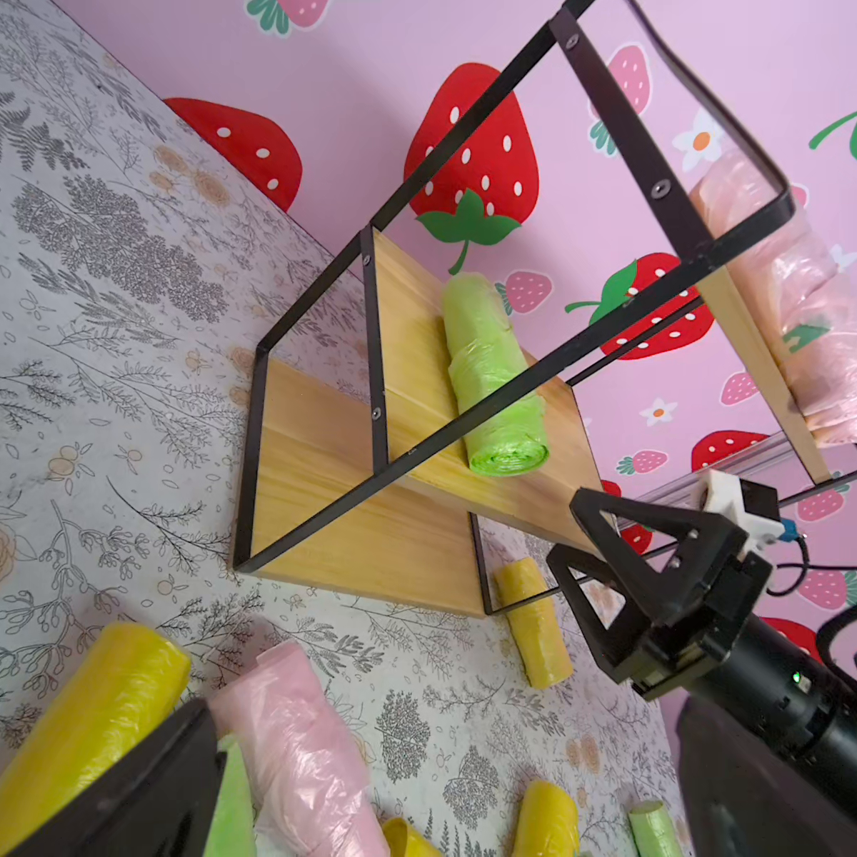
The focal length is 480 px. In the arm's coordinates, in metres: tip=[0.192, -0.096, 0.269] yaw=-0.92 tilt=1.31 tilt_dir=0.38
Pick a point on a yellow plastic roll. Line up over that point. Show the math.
Yellow plastic roll: at (118, 698)
Where the gripper would land: (67, 824)
Offset right in the image ≈ -0.009 m (measured in the arm's xy plane; from this camera angle, the point appears right of the landing spot)
Offset up in the image ≈ 0.044 m
Image right, in the arm's axes = (cos(yaw), sin(yaw)) = (cos(-0.92), sin(-0.92)) = (0.606, -0.796)
Image up, in the arm's axes = (-sin(yaw), cos(yaw)) = (0.796, 0.606)
Move = offset right · image right + offset up · image up = -0.009 · (0.606, -0.796) + 0.044 · (0.796, 0.606) = (0.030, 0.034) m
New position = tip + move = (0.192, -0.096) + (0.030, 0.034) = (0.222, -0.062) m
Length of the move = √(0.030² + 0.034²) = 0.045 m
Already lined up (within 0.02 m)? 0.045 ≥ 0.02, so no
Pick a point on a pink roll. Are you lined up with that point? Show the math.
Pink roll: at (309, 775)
Where the gripper would land: (67, 824)
Offset right in the image ≈ 0.099 m
Offset up in the image ≈ 0.025 m
Image right, in the arm's axes = (cos(yaw), sin(yaw)) = (cos(-0.92), sin(-0.92)) = (0.606, -0.796)
Image up, in the arm's axes = (-sin(yaw), cos(yaw)) = (0.796, 0.606)
Move = offset right · image right + offset up · image up = 0.099 · (0.606, -0.796) + 0.025 · (0.796, 0.606) = (0.080, -0.064) m
New position = tip + move = (0.192, -0.096) + (0.080, -0.064) = (0.272, -0.160) m
Length of the move = √(0.080² + (-0.064)²) = 0.102 m
Lined up (within 0.02 m)? 0.102 ≥ 0.02, so no
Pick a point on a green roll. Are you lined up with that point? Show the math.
Green roll: at (508, 444)
Where the gripper would land: (67, 824)
Offset right in the image ≈ 0.107 m
Offset up in the image ≈ 0.172 m
Image right, in the arm's axes = (cos(yaw), sin(yaw)) = (cos(-0.92), sin(-0.92)) = (0.606, -0.796)
Image up, in the arm's axes = (-sin(yaw), cos(yaw)) = (0.796, 0.606)
Move = offset right · image right + offset up · image up = 0.107 · (0.606, -0.796) + 0.172 · (0.796, 0.606) = (0.202, 0.019) m
New position = tip + move = (0.192, -0.096) + (0.202, 0.019) = (0.394, -0.077) m
Length of the move = √(0.202² + 0.019²) = 0.203 m
Lined up (within 0.02 m)? 0.203 ≥ 0.02, so no
